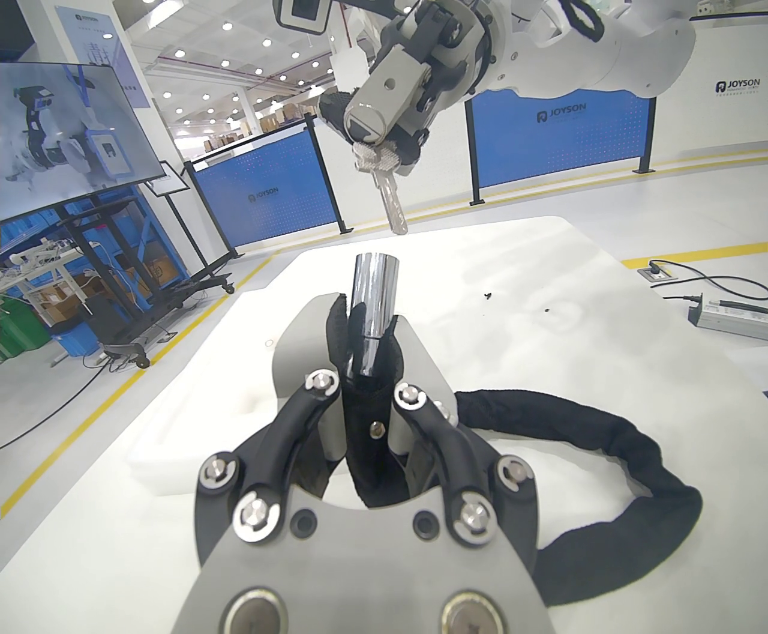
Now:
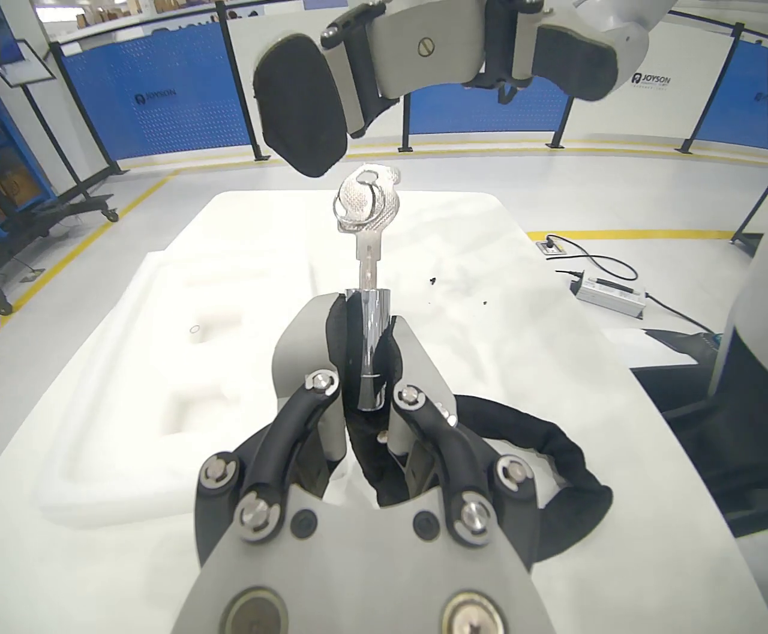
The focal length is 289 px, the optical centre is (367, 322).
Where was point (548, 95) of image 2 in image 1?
[628, 123]
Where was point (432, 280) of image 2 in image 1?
[487, 295]
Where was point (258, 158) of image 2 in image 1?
[343, 232]
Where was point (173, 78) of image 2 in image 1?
[276, 179]
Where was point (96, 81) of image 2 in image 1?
[219, 188]
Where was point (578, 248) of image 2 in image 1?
[691, 271]
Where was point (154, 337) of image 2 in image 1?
[239, 351]
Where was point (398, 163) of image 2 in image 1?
[468, 214]
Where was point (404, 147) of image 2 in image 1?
[476, 201]
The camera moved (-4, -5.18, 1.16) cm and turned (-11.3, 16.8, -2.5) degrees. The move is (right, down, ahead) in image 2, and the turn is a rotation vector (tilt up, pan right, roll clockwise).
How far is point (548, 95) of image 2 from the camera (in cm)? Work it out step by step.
Same point in image 1: (628, 123)
Lens distortion: too large to triangulate
Estimated depth ≈ 238.1 cm
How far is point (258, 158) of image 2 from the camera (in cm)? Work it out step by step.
Same point in image 1: (343, 232)
Lens distortion: small
Without the rotation = (343, 232) rotated by (11.3, -16.8, 2.5) degrees = (252, 151)
Parallax in y = 151 - 158 = -7 px, too small to triangulate
Estimated depth ≈ 275.7 cm
